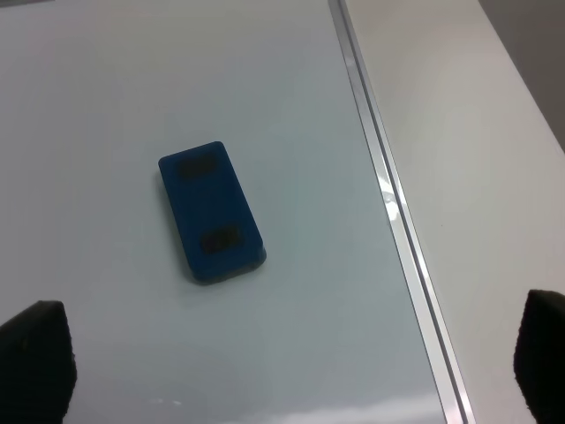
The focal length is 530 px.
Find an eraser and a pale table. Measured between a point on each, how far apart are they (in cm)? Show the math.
Eraser: pixel (209, 212), depth ≈ 39.8 cm
Pale table: pixel (476, 132), depth ≈ 46.6 cm
Offset in the image plane ≈ 23.4 cm
Depth offset = 46.6 - 39.8 = 6.8 cm
Straight-line distance = √(offset in the image plane² + depth offset²) = √(23.4² + 6.8²) = 24.4 cm
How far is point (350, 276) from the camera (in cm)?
39.0
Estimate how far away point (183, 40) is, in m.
0.557
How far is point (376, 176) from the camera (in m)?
0.445
